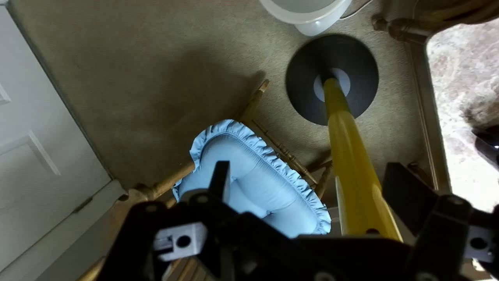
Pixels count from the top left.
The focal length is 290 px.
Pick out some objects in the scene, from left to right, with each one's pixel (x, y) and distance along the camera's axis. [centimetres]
white door: [48, 168]; 124.5 cm
wooden chair: [182, 269]; 92.8 cm
blue chair cushion: [262, 185]; 84.3 cm
black object: [315, 59]; 108.4 cm

